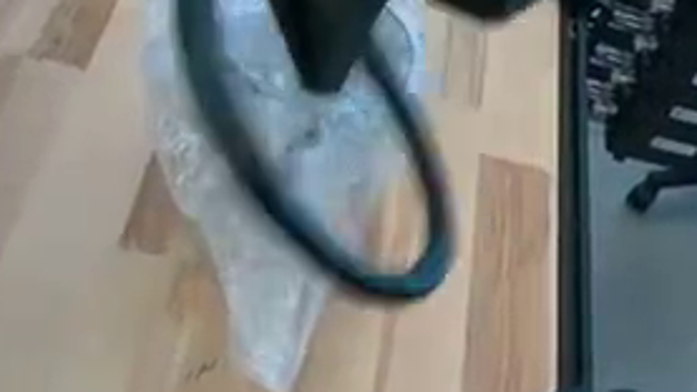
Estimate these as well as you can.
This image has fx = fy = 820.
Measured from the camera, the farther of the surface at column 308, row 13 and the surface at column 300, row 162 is the surface at column 300, row 162.
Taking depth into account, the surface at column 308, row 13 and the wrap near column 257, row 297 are fourteen centimetres apart.
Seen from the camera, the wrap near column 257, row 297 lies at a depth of forty centimetres.
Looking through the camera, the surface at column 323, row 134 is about forty centimetres away.
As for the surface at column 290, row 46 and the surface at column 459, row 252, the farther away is the surface at column 459, row 252.
